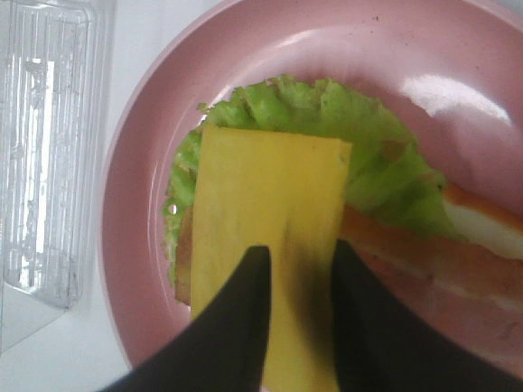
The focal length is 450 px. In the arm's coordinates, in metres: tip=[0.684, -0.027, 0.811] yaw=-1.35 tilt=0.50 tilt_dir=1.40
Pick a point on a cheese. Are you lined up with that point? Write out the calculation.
Cheese: at (263, 193)
Going straight down, the gripper lands at: (290, 275)
Error right in the image ≈ -0.014 m
Error up in the image ≈ 0.018 m
Image right, in the arm's axes = (cos(yaw), sin(yaw)) = (cos(-1.35), sin(-1.35)) = (0.219, -0.976)
Image up, in the arm's axes = (-sin(yaw), cos(yaw)) = (0.976, 0.219)
Move = error right · image right + error up · image up = -0.014 · (0.219, -0.976) + 0.018 · (0.976, 0.219) = (0.015, 0.018) m
Target = tip + move = (0.684, -0.027) + (0.015, 0.018) = (0.699, -0.009) m
Distance to move = √(0.015² + 0.018²) = 0.023 m
Lined up (within 0.02 m)? 0.023 ≥ 0.02, so no
